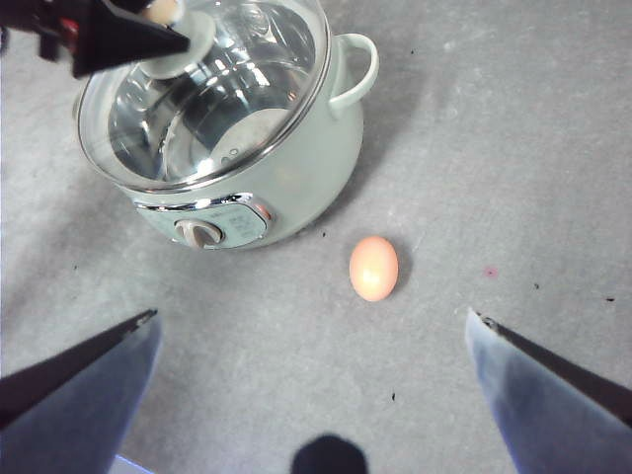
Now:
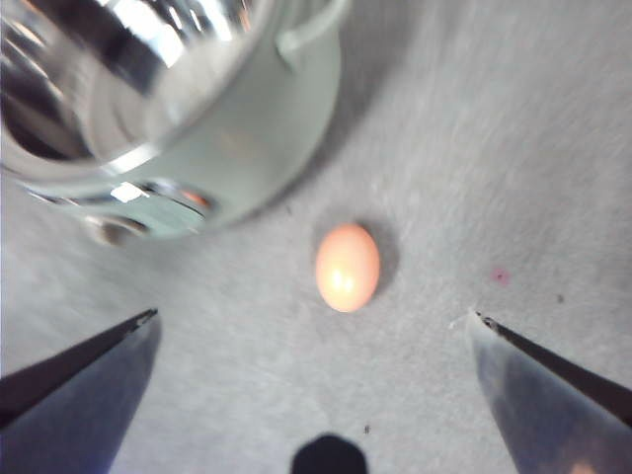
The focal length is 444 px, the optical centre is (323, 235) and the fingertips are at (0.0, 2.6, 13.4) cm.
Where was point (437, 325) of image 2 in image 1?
[445, 311]
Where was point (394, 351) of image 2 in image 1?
[412, 333]
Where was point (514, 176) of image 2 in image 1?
[496, 201]
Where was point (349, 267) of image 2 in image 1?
[375, 267]
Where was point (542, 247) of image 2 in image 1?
[520, 249]
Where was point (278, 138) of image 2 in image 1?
[324, 170]
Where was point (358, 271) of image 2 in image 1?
[383, 269]
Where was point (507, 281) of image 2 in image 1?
[495, 276]
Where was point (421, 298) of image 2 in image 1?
[431, 292]
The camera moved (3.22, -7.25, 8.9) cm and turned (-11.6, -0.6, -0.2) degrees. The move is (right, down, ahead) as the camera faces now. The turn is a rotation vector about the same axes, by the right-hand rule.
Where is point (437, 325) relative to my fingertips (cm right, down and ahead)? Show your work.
Same point in image 1: (445, 311)
Lens distortion: small
Corrected for the turn = (445, 311) rotated by (11.6, 0.6, 0.2) degrees = (448, 221)
Shift in y = 221 − 325 = -104 px
Pixels from centre = 221 − 235 = -14 px
Depth = (focal length × move down − pixels from centre × move ahead) ÷ shift = (444 × (-7.25) − (-14) × 8.9) ÷ (-104) = (-3219 − (-124.6)) ÷ (-104) = -3094.4 ÷ (-104) = 29.8 cm
Right of the camera = (x − centre x) × depth ÷ focal length = (437 − 323) × 29.8 ÷ 444 = 7.7 cm
Down from the camera = (y − centre y) × depth ÷ focal length = (325 − 235) × 29.8 ÷ 444 = 6.0 cm
Offset = (right, down, depth) − fingertips = (7.7, 6.0, 29.8) − (0.0, 2.6, 13.4) = (7.7, 3.4, 16.4) cm
Between the fingers? no
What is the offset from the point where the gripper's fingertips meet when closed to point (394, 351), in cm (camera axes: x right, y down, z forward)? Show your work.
Same point in image 1: (412, 333)
Lens distortion: small
Corrected for the turn = (412, 333) rotated by (11.6, 0.6, 0.2) degrees = (415, 242)
Shift in y = 242 − 351 = -109 px
Pixels from centre = 242 − 235 = 7 px
Depth = (focal length × move down − pixels from centre × move ahead) ÷ shift = (444 × (-7.25) − 7 × 8.9) ÷ (-109) = (-3219 − 62.3) ÷ (-109) = -3281.3 ÷ (-109) = 30.1 cm
Right of the camera = (x − centre x) × depth ÷ focal length = (394 − 323) × 30.1 ÷ 444 = 4.8 cm
Down from the camera = (y − centre y) × depth ÷ focal length = (351 − 235) × 30.1 ÷ 444 = 7.9 cm
Offset = (right, down, depth) − fingertips = (4.8, 7.9, 30.1) − (0.0, 2.6, 13.4) = (4.8, 5.3, 16.7) cm
Between the fingers? no
